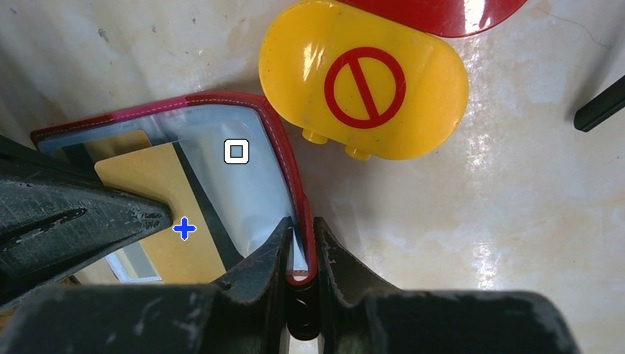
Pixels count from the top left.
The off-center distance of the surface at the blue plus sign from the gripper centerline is 6.2 cm left.
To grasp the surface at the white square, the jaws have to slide left.
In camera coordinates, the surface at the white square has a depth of 14.3 cm.
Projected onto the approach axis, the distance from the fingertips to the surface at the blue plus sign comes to 0.5 cm.
